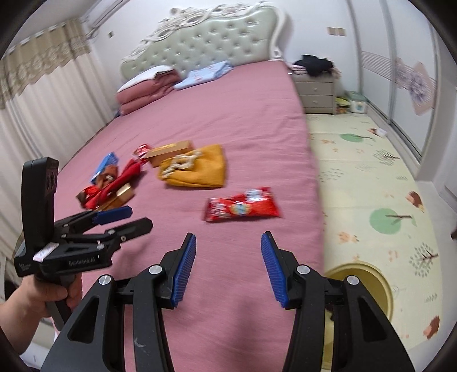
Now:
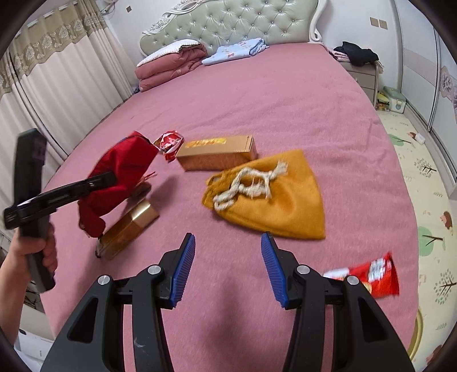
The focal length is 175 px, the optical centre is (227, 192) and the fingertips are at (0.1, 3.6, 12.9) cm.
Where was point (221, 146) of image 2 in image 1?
[172, 148]
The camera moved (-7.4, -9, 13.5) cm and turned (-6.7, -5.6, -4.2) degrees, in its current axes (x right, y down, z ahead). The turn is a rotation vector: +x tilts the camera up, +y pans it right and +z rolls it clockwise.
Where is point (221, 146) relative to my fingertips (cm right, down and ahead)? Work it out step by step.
Same point in image 1: (172, 148)
Lens distortion: too large to triangulate
Estimated depth ≈ 24.8 cm
Right of the camera = (x - centre x) · depth / focal length = (221 - 227) · 24.8 / 175 = -0.9 cm
Down from the camera = (y - centre y) · depth / focal length = (146 - 192) · 24.8 / 175 = -6.5 cm
From the fingertips = (right, down, depth) - fingertips = (-0.9, -6.5, 24.8) - (0.1, 3.6, 12.9) = (-1.0, -10.1, 11.9) cm
Is that point where the fingertips would close? no
